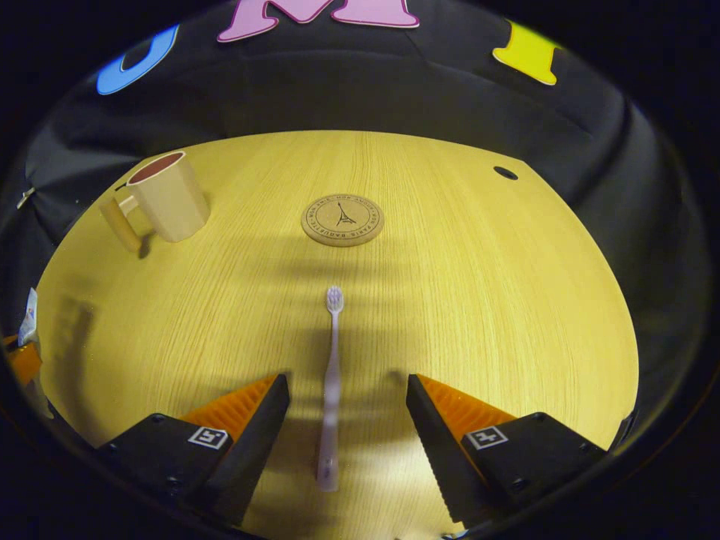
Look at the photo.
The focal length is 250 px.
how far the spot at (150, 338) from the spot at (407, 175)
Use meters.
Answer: 0.416
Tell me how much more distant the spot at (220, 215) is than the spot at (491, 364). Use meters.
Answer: 0.097
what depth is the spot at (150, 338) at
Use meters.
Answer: 0.156
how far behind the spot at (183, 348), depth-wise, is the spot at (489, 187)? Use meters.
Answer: 0.202
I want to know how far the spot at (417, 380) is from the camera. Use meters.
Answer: 0.137
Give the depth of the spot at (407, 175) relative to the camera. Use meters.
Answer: 0.350
